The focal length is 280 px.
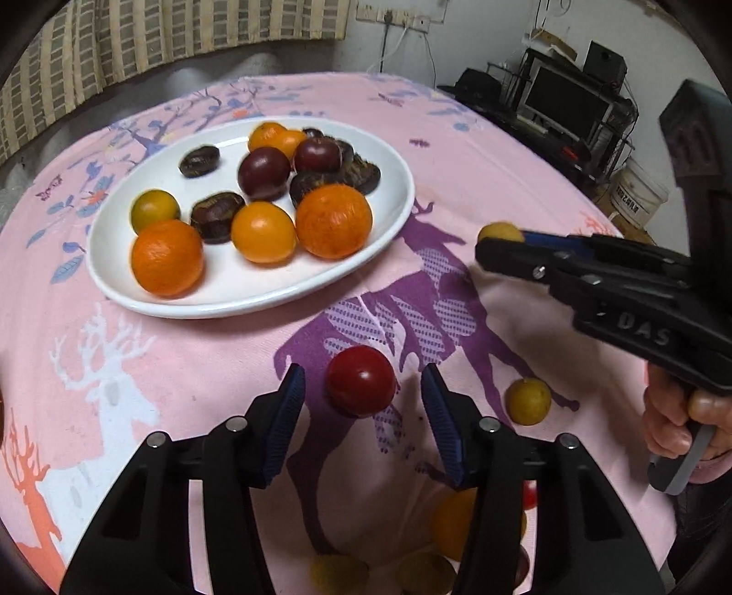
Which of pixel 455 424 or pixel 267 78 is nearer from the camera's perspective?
pixel 455 424

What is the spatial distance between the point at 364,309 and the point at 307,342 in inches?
1.46

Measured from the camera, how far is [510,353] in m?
0.155

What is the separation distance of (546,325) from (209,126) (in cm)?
43.3

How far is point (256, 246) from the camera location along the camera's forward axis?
140 millimetres

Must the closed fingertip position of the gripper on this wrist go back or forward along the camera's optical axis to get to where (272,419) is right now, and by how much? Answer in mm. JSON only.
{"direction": "back", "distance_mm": 49}

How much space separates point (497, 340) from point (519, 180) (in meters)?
0.235

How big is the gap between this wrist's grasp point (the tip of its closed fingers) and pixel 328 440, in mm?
35

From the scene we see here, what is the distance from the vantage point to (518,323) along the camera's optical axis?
167mm

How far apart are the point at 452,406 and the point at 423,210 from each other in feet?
0.571

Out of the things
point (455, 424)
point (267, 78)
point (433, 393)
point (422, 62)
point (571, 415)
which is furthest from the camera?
point (422, 62)

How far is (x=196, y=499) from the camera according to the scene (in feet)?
0.295

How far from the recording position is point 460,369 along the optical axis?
146 mm

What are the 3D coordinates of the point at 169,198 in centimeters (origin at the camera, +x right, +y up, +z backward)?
(-13.1, 7.0, -14.9)

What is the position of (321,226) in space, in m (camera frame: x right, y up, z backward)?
(-0.021, 0.040, -0.144)

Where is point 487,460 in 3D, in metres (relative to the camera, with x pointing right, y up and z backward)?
(0.034, -0.044, -0.063)

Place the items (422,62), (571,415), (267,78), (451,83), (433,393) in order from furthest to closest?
(451,83), (422,62), (267,78), (571,415), (433,393)

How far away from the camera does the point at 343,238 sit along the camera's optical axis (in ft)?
0.479

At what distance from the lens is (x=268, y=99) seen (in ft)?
1.163

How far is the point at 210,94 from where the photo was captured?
35.6 centimetres

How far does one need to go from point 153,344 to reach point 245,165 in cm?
13.4

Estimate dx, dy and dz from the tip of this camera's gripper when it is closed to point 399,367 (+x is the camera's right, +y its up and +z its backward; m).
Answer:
(0.019, 0.001, -0.011)

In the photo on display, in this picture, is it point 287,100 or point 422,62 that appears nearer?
point 287,100

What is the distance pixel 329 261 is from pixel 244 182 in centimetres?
9.1

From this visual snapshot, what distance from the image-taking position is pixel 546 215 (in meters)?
0.247

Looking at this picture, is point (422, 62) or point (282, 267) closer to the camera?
point (282, 267)

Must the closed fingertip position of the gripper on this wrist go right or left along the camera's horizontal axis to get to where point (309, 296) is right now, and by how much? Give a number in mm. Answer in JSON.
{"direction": "left", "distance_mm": 29}
